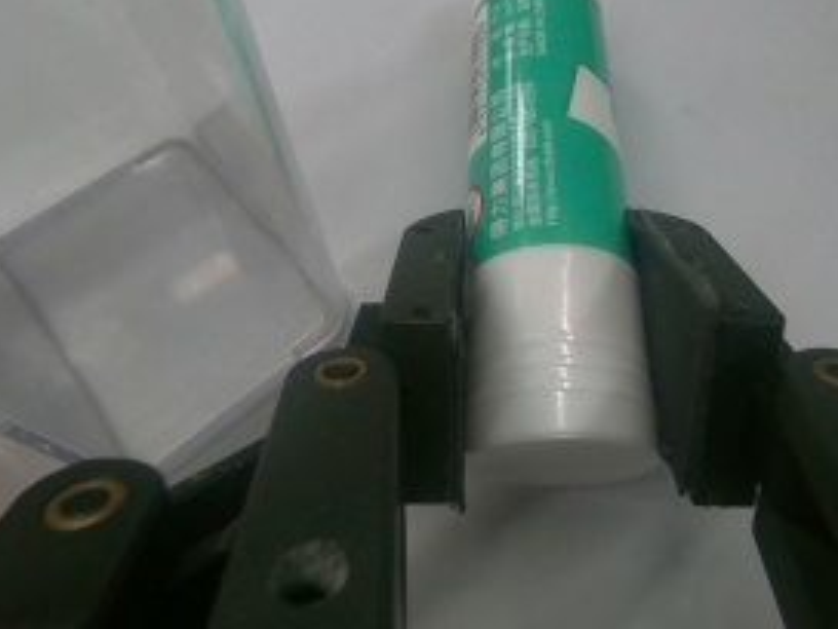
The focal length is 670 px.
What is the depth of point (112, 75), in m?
0.143
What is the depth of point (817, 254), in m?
0.118
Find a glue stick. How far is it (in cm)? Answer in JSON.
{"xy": [559, 399], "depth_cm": 7.2}
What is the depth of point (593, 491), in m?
0.098
